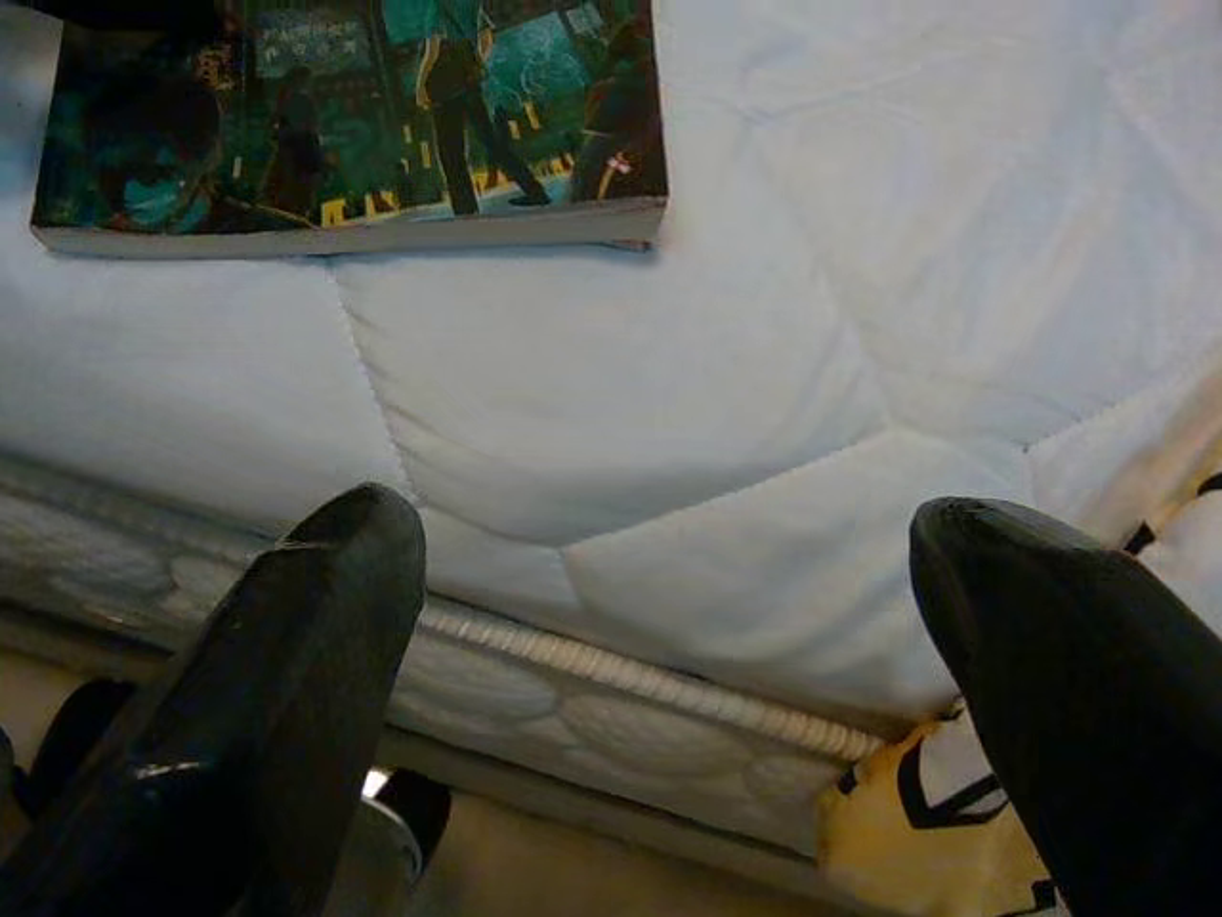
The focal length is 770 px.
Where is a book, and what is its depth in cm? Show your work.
Pixel: (308, 125)
Edge pixels: (48, 128), (661, 128)
Span in pixels = 661 − 48 = 613 px
True span ≈ 14.0 cm
Depth = focal length × true span / span in pixels = 770 × 14.0 / 613 = 17.6 cm
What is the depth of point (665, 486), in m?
0.184
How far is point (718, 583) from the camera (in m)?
0.192
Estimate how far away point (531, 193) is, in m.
0.176
